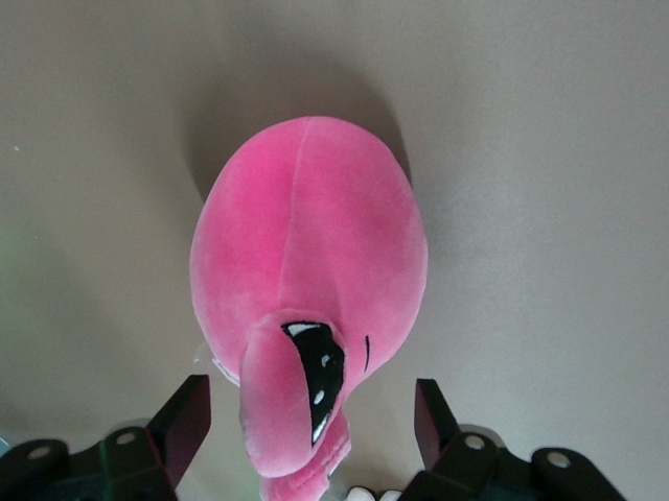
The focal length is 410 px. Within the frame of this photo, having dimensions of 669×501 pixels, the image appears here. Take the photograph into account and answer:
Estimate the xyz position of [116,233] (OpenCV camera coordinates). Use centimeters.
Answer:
(-18.9, -1.9, 34.5)

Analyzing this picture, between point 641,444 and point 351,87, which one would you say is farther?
point 641,444

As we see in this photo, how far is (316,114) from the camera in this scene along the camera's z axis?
0.841 ft

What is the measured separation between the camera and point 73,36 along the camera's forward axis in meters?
0.251

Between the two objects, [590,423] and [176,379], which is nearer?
[590,423]

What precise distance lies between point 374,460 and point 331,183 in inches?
16.98

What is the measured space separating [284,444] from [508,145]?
0.693 feet

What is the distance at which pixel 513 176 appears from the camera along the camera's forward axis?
260mm

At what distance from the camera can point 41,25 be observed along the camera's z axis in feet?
0.821

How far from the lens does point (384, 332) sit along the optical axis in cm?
20.0

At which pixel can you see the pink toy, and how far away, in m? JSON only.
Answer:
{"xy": [302, 240], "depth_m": 0.181}

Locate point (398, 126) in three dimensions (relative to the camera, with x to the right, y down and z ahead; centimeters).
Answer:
(3.8, -8.0, 25.3)

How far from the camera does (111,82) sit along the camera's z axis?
26.5 cm

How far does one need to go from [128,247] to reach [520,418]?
411mm

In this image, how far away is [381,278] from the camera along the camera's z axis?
19.2cm

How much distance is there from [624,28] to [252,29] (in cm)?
19.8

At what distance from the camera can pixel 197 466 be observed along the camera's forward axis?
23.42 inches

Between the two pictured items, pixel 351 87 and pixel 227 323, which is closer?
pixel 227 323
